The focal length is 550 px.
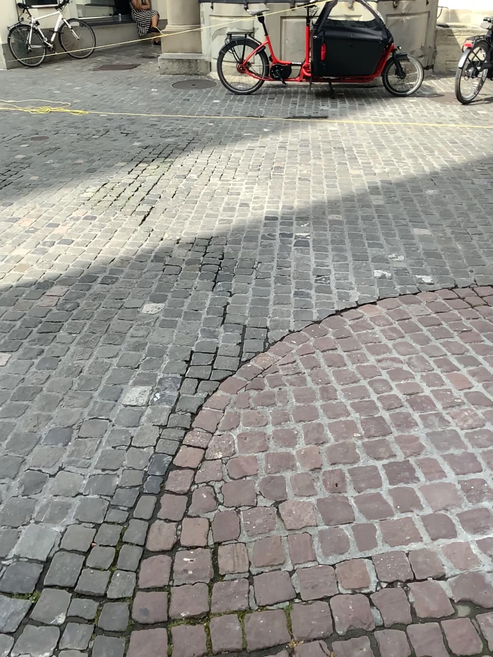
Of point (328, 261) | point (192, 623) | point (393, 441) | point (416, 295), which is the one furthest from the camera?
point (328, 261)

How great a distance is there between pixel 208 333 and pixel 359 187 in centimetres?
231

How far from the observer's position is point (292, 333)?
2580 millimetres

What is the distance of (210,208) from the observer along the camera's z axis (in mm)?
3951

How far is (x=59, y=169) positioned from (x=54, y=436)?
3.42 m

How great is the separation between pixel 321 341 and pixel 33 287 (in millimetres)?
1611

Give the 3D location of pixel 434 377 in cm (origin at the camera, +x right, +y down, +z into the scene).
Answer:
(78, 23, 224)

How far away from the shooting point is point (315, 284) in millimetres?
2990

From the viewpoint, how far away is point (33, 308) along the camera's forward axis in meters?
2.81

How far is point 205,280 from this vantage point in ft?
10.0

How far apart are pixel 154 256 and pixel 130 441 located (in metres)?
1.56

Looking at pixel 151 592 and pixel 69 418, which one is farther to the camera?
pixel 69 418

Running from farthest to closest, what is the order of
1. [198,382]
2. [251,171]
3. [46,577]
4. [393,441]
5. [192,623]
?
[251,171] > [198,382] > [393,441] > [46,577] > [192,623]

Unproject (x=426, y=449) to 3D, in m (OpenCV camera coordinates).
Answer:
(0.63, 0.44, 1.89)

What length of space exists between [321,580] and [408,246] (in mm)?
2365

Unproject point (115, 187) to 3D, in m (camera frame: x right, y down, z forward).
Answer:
(-1.04, -1.08, 4.38)

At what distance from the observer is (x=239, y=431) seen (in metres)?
2.02

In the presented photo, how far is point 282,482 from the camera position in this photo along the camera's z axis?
180 centimetres

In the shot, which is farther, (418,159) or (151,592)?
(418,159)

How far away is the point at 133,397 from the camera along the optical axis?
2199mm

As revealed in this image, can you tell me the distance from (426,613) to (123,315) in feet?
6.17

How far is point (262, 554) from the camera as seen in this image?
1.59 metres

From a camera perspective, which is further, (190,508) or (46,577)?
(190,508)
